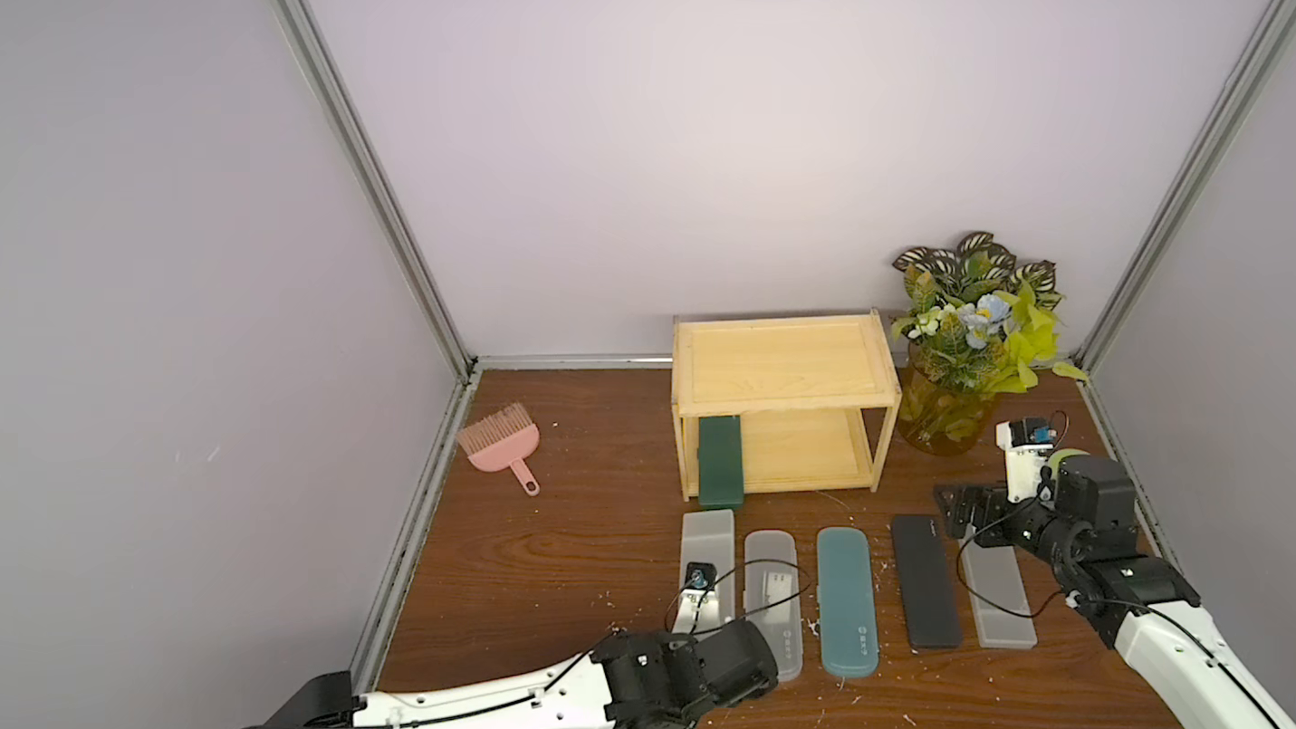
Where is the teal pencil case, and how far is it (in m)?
(850, 639), 0.880 m
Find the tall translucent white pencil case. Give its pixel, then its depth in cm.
(1003, 607), 70.1 cm
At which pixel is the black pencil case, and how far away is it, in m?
(932, 599), 0.925 m
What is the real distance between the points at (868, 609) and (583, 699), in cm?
49.9
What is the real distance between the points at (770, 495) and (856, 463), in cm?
14.9
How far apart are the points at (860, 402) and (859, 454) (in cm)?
20.7
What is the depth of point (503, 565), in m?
0.978
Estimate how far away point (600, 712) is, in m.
0.512
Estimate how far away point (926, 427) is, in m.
1.111
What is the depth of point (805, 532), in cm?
99.3
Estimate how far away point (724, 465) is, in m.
1.034
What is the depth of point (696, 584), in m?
0.700
